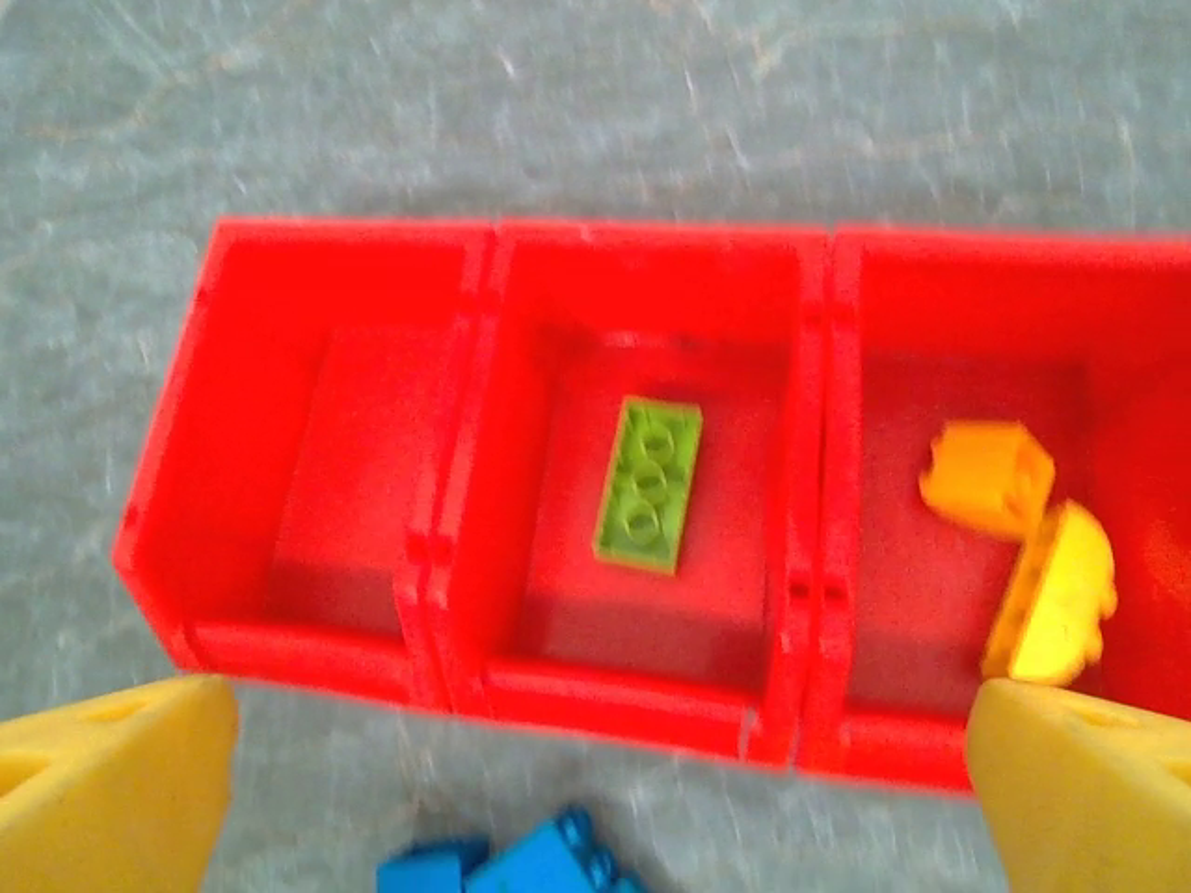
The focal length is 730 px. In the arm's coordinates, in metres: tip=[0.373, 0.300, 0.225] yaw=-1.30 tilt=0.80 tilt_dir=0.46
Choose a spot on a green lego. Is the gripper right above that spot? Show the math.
Green lego: pixel (652, 466)
Where the gripper would land: (699, 697)
Gap right in the picture ≈ -0.015 m
Gap up in the picture ≈ 0.086 m
Picture right, in the arm's axes = (cos(yaw), sin(yaw)) = (cos(-1.30), sin(-1.30)) = (0.267, -0.964)
Picture up, in the arm's axes = (-sin(yaw), cos(yaw)) = (0.964, 0.267)
Move = gap right · picture right + gap up · picture up = -0.015 · (0.267, -0.964) + 0.086 · (0.964, 0.267) = (0.079, 0.037) m
Goal = tip + move = (0.373, 0.300) + (0.079, 0.037) = (0.452, 0.337) m
Length of the move = √(0.079² + 0.037²) = 0.087 m
Lined up (within 0.02 m)? 0.087 ≥ 0.02, so no
